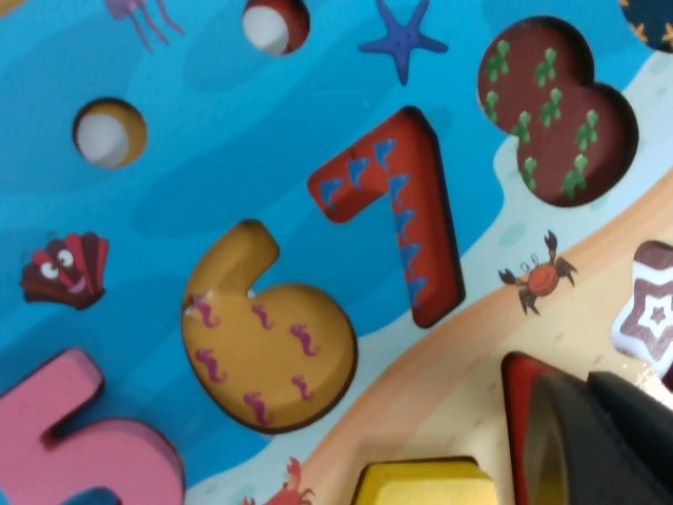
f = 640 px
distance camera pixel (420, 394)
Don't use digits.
thirteen centimetres

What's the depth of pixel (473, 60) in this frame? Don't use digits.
thirteen centimetres

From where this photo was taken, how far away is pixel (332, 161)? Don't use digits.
twelve centimetres

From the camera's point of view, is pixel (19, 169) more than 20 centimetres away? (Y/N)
N

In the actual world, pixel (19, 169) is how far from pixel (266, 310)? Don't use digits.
five centimetres

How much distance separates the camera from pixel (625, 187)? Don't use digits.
fourteen centimetres

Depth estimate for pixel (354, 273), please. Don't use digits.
twelve centimetres

